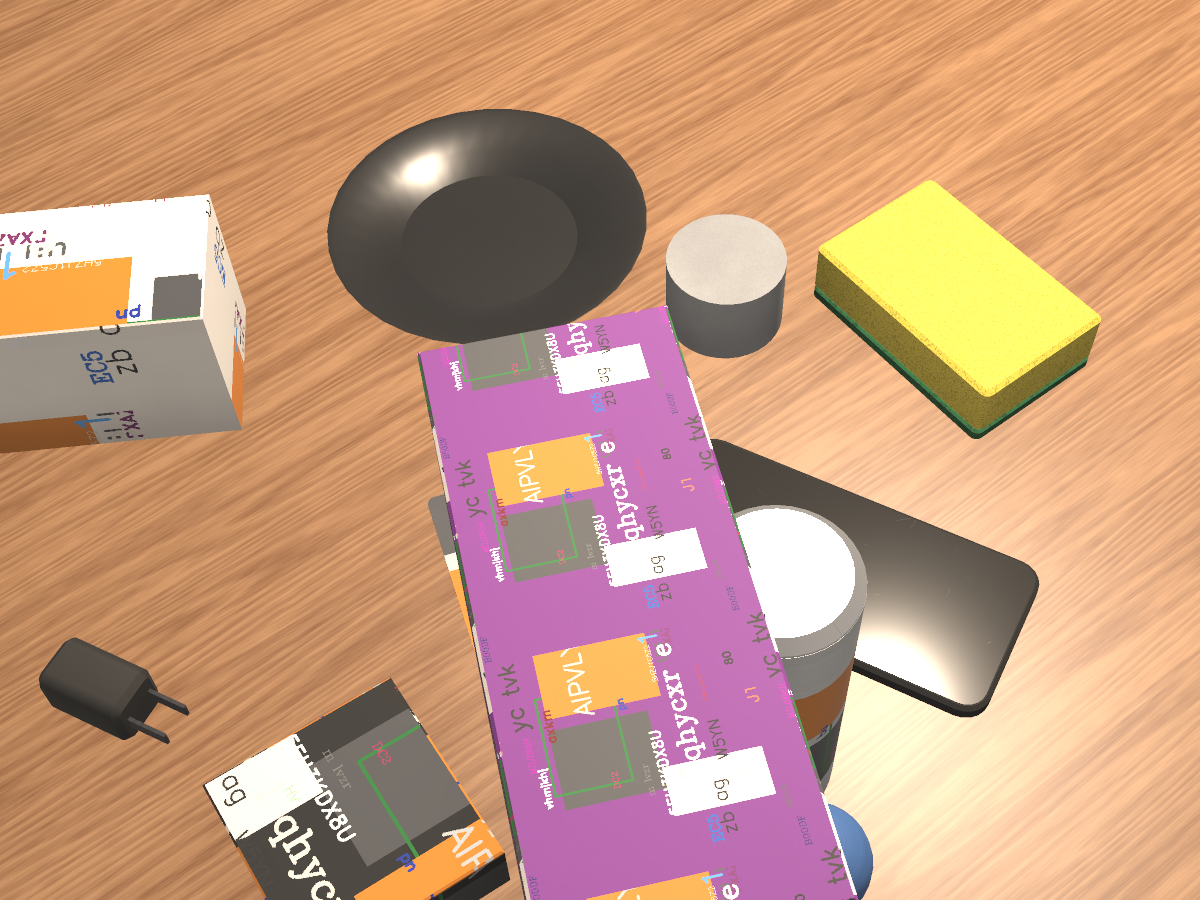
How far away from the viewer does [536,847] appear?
1.098ft

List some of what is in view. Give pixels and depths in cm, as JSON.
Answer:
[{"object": "sponge", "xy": [955, 308], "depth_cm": 67.9}, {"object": "cylinder", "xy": [725, 285], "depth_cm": 68.5}]

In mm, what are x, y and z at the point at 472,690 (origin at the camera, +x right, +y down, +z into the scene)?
(-48, 91, 620)

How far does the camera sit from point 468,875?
551mm

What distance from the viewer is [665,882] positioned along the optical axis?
0.330 m

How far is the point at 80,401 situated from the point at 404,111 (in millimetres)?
231

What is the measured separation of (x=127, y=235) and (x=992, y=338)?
352 mm

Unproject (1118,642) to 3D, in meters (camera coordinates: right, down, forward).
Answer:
(0.197, 0.073, 0.623)

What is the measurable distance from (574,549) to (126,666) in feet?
0.948

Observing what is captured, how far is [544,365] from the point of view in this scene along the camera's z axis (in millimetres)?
407

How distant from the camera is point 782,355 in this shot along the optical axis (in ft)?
2.324

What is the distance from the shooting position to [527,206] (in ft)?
2.489

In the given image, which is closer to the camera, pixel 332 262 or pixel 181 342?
pixel 181 342

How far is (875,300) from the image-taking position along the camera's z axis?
26.98 inches

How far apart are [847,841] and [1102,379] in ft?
0.843

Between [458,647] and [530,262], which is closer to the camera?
[458,647]

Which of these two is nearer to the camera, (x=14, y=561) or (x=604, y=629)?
(x=604, y=629)

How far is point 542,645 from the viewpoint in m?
0.362
